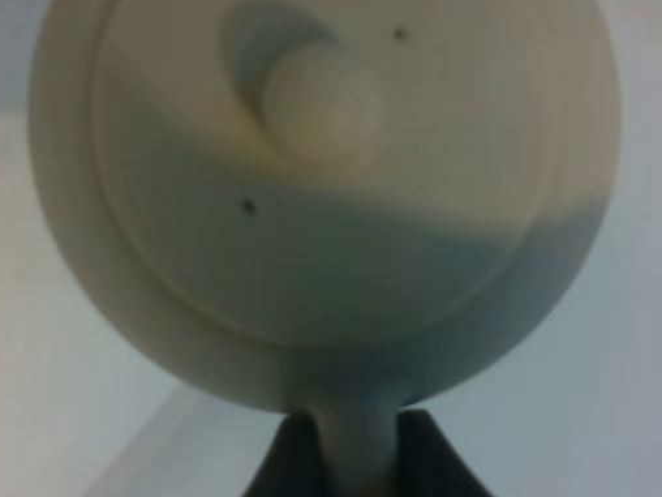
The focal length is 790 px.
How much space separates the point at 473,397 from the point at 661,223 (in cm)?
14.0

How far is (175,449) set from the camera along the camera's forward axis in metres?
0.520

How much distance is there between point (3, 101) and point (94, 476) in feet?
1.046

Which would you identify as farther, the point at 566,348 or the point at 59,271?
the point at 566,348

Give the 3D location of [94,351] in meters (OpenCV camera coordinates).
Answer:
(-0.111, 0.048, 0.372)

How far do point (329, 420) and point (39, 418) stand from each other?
0.307 metres

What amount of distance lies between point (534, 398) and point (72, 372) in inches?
9.96

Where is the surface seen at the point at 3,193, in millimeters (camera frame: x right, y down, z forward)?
(-105, -18, 255)

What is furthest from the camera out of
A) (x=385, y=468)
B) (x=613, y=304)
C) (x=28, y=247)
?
(x=613, y=304)

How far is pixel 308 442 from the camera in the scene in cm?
10.4

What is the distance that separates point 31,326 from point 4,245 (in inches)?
2.29

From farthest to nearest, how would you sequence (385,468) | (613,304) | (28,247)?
(613,304) → (28,247) → (385,468)

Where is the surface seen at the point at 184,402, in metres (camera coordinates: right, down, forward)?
(-0.093, 0.098, 0.504)

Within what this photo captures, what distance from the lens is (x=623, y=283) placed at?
43.7cm

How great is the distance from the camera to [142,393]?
451 millimetres

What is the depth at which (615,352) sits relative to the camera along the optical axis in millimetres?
442

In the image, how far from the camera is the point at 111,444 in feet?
1.537

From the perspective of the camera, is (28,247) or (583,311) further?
(583,311)

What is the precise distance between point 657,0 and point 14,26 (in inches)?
12.95

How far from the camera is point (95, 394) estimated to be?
40.5 centimetres

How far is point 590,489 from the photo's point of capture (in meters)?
0.454

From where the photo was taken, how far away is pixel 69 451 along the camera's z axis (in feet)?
1.415

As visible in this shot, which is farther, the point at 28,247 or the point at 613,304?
the point at 613,304
